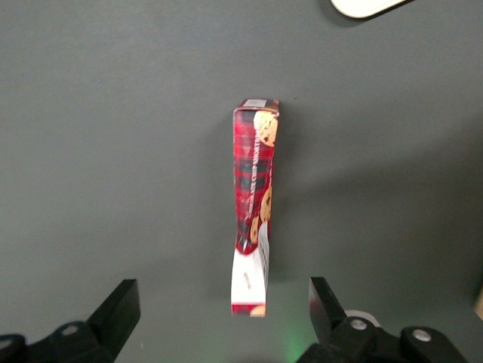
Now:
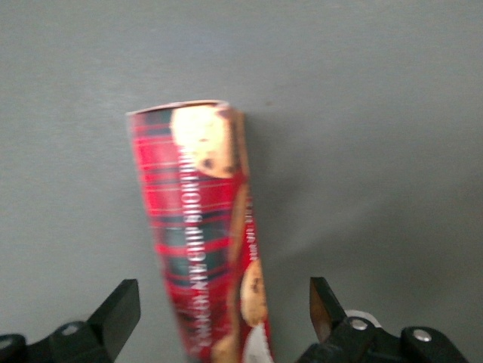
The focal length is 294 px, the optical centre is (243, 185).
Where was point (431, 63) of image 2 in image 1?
[395, 90]
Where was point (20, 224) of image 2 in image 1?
[136, 144]
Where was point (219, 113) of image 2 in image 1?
[274, 117]
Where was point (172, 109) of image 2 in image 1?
[254, 111]
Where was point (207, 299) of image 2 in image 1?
[253, 197]
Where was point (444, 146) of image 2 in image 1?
[391, 140]
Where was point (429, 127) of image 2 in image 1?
[385, 128]
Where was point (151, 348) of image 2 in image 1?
[200, 226]
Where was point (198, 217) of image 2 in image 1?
[257, 161]
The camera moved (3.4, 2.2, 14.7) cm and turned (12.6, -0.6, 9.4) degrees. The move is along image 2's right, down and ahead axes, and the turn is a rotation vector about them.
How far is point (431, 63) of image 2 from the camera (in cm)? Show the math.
Match in image 1: (395, 90)
Lens distortion: small
With the camera's turn undone = (395, 90) rotated by (-12.6, 0.6, -9.4) degrees = (379, 135)
Shift in y = 135 - 63 = 72 px
Pixels from centre = 135 - 185 = -50 px
Depth = (focal length * move down - pixels from centre * move ahead) / shift = (294 * 2.2 - (-50) * 14.7) / 72 = (646.8 - (-735)) / 72 = 1381.8 / 72 = 19.2 cm
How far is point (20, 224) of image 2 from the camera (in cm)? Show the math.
Match in image 1: (136, 144)
Lens distortion: small
With the camera's turn undone = (136, 144) rotated by (-12.6, 0.6, -9.4) degrees = (140, 226)
Shift in x = 140 - 20 = 120 px
Pixels from centre = 140 - 243 = -103 px
Depth = (focal length * move right - pixels from centre * move ahead) / shift = (294 * 3.4 - (-103) * 14.7) / 120 = (999.6 - (-1514.1)) / 120 = 2513.7 / 120 = 20.9 cm
